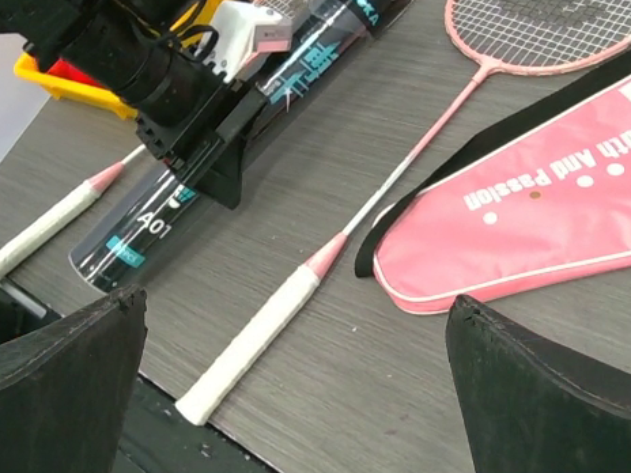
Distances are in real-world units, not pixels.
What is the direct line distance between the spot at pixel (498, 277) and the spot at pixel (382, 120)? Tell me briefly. Estimated: 21.0 cm.
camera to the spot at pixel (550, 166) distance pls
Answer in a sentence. It's roughly 43.5 cm from the lens.
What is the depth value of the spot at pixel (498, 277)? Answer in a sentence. I'd estimate 40.0 cm.
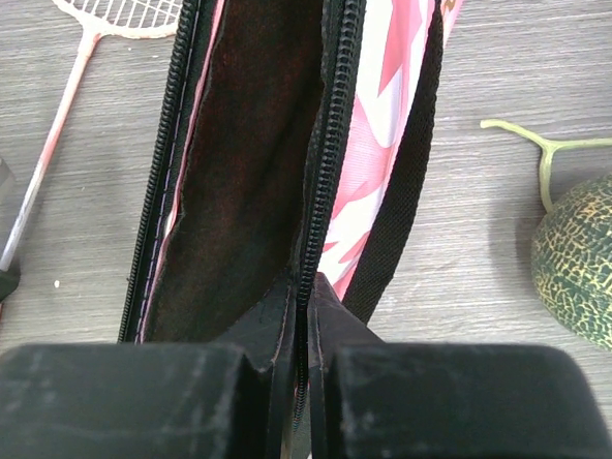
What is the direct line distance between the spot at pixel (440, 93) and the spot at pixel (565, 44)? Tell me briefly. Estimated: 10.6 cm.
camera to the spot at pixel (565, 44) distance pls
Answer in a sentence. It's roughly 31.7 cm from the lens.
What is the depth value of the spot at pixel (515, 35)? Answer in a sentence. I'd estimate 31.8 cm.
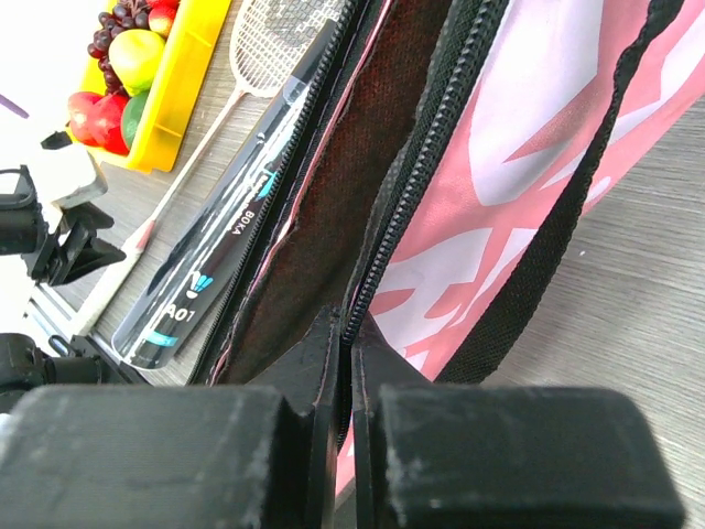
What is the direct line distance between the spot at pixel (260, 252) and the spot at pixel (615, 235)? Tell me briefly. Estimated: 23.2 cm.
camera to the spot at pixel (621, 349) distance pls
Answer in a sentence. It's roughly 25.6 cm from the lens.
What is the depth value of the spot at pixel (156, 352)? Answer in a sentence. I'd estimate 45.3 cm.
